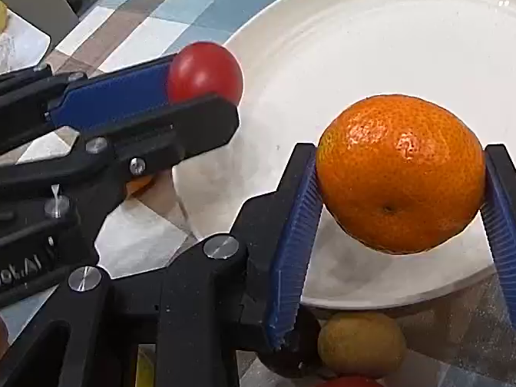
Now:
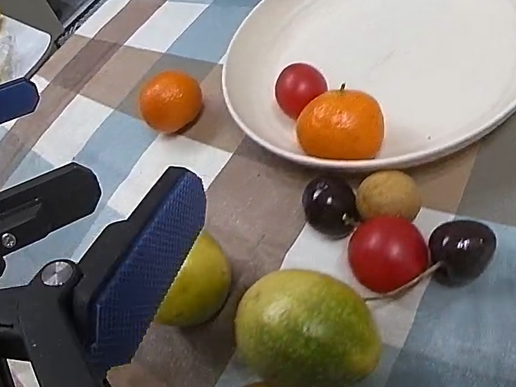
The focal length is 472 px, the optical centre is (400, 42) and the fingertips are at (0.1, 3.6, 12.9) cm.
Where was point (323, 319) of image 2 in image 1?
out of view
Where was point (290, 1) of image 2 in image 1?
[277, 28]
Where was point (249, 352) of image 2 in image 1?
out of view
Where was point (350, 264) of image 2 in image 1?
out of view
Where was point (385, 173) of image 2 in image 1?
[358, 319]
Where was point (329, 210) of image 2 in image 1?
[285, 353]
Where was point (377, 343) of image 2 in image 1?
out of view
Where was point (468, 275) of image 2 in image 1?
out of view
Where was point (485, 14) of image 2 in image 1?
out of view
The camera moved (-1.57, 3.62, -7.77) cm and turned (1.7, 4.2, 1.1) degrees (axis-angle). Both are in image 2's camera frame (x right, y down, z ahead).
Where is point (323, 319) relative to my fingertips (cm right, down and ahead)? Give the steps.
In image 1: out of view, so can't triangulate
Estimated depth ~ 14.1 cm
Right of the camera ~ -2.6 cm
Down from the camera ~ 9.6 cm
Offset = (right, down, depth) - fingertips = (-2.6, 9.6, 14.1) - (0.1, 3.6, 12.9) = (-2.7, 6.0, 1.2) cm
Is that point where the fingertips would close? no
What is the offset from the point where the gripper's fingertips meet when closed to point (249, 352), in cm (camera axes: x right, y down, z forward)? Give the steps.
In image 1: out of view, so can't triangulate
Estimated depth ~ 13.8 cm
Right of the camera ~ -5.5 cm
Down from the camera ~ 11.3 cm
Offset = (right, down, depth) - fingertips = (-5.5, 11.3, 13.8) - (0.1, 3.6, 12.9) = (-5.6, 7.7, 0.9) cm
Is that point where the fingertips would close? no
